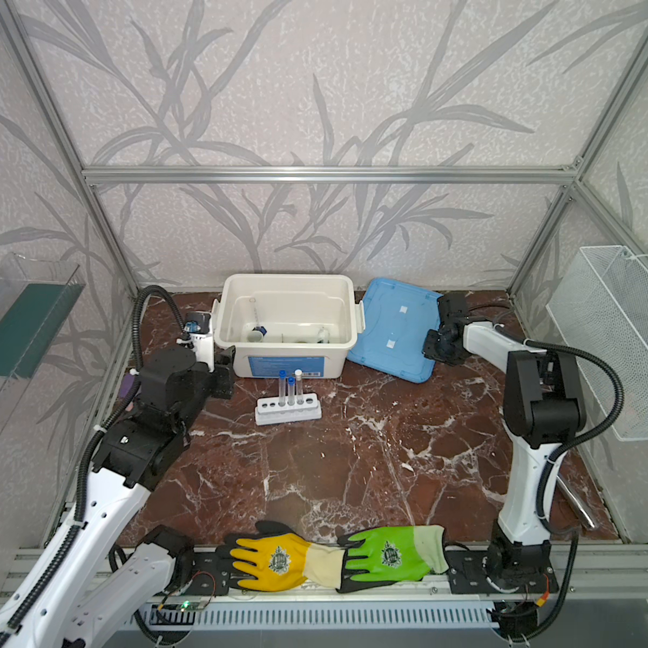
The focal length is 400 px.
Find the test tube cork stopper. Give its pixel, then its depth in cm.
(298, 372), 86.3 cm
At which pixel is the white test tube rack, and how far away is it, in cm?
(269, 411), 94.3 cm
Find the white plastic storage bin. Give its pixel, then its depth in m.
(270, 322), 1.148 m
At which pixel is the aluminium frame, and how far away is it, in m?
(634, 569), 0.775 m
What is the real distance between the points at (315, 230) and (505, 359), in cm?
65.4
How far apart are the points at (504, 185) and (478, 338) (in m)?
0.518
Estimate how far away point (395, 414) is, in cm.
97.8
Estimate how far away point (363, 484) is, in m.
0.872
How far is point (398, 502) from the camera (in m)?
0.844
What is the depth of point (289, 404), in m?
0.940
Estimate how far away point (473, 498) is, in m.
0.853
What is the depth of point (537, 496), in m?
0.618
